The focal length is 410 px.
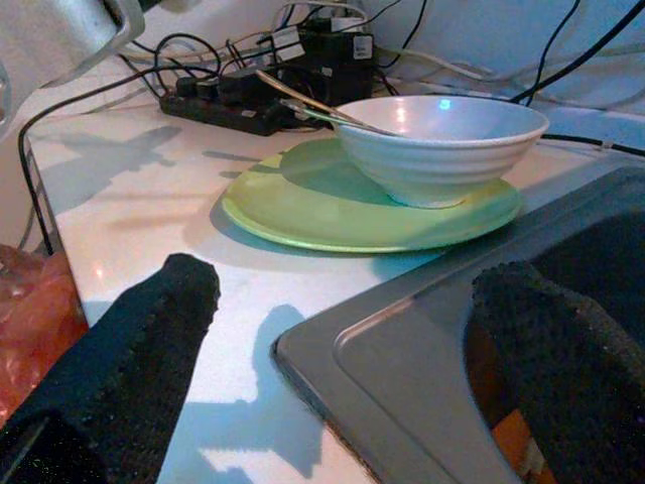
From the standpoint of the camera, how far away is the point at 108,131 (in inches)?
22.05

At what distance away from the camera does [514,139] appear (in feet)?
0.786

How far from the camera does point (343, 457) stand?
143 millimetres

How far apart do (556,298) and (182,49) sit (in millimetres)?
752

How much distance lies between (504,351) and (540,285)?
0.018 m

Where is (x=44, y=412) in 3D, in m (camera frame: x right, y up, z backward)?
(-0.036, -0.023, -0.053)

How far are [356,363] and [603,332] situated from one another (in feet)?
0.401

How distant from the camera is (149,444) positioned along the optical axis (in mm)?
67

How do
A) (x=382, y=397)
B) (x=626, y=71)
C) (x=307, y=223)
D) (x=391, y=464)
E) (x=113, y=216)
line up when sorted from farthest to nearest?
(x=626, y=71) → (x=113, y=216) → (x=307, y=223) → (x=382, y=397) → (x=391, y=464)

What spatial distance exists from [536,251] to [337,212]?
5.51 inches

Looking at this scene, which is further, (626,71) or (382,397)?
(626,71)

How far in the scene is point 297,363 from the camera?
178 mm

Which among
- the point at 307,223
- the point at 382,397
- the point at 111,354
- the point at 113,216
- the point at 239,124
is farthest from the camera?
the point at 239,124

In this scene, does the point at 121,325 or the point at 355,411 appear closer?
the point at 121,325

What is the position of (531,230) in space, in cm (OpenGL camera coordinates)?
(15.3, 0.5, -29.0)

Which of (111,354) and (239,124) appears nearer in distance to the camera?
(111,354)

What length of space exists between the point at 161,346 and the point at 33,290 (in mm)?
372

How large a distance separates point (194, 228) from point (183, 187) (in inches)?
3.59

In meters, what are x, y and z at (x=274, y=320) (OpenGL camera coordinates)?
(-0.023, -0.042, -0.208)

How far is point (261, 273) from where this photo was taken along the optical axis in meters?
0.246

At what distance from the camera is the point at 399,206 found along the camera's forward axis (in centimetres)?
31.0

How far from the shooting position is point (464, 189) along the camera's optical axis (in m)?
0.273

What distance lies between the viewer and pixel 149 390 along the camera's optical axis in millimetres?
67
